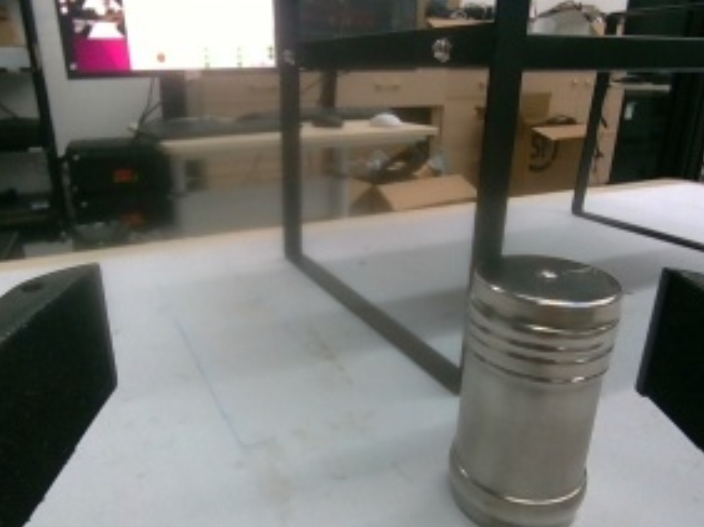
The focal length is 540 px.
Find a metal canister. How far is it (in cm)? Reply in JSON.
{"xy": [545, 300], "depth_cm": 14.1}
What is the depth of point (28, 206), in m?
2.529
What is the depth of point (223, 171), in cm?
238.1
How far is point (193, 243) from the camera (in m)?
0.447
